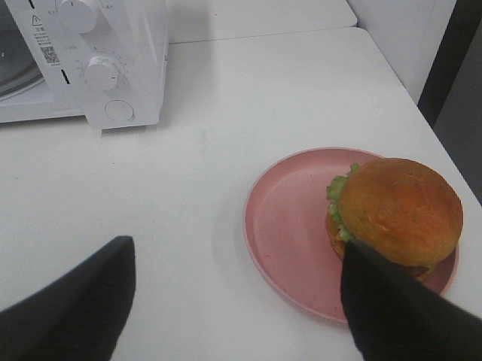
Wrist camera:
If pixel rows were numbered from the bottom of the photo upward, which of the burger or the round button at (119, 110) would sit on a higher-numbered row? the round button
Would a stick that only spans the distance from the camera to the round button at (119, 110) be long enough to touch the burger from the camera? yes
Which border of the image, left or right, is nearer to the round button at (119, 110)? left
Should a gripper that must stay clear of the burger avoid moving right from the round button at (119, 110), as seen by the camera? yes
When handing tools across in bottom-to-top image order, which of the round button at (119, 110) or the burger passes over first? the burger
